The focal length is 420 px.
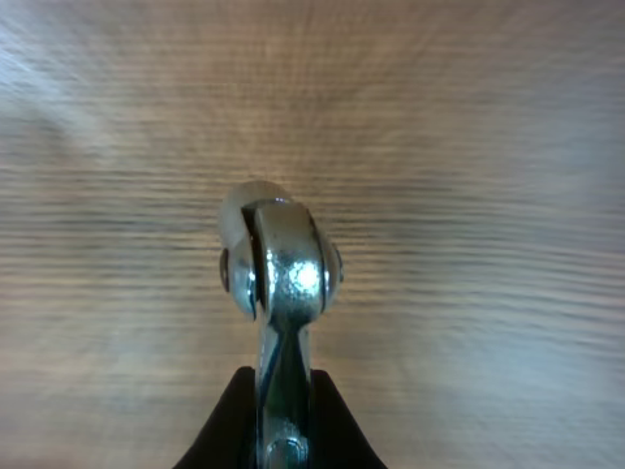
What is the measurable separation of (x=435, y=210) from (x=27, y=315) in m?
0.114

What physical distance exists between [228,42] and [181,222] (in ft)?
0.145

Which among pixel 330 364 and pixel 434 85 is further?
pixel 330 364

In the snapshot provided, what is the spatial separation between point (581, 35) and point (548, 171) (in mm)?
30

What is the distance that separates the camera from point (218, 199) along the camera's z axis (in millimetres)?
104

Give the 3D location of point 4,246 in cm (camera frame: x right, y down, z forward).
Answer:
(-8.2, 0.3, 10.6)

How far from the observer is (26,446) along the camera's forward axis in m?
0.128

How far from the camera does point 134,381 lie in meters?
0.121

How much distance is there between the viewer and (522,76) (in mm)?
98

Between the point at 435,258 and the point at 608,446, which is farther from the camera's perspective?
the point at 608,446

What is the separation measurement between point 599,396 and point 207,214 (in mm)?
123

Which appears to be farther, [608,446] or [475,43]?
[608,446]

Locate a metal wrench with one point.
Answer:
(275, 254)

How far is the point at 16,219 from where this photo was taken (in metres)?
0.104

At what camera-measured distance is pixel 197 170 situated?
102mm

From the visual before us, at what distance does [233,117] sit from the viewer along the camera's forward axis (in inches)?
3.85

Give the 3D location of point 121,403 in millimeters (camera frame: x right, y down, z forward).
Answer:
(-58, 51, 123)

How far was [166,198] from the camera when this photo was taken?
104 mm
